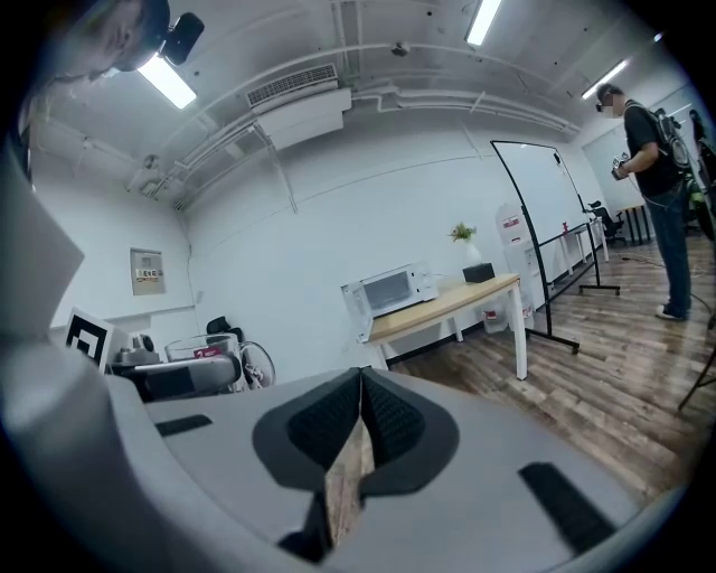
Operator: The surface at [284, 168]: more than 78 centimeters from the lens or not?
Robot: yep
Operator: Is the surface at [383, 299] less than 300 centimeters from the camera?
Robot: yep
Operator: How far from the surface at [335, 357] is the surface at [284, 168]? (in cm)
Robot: It's about 249 centimeters.
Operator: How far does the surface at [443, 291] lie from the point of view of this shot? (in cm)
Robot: 112 centimeters from the camera.
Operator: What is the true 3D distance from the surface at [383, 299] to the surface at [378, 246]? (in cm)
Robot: Best guess: 89 centimeters.
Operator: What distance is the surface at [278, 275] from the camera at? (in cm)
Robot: Roughly 186 centimeters.
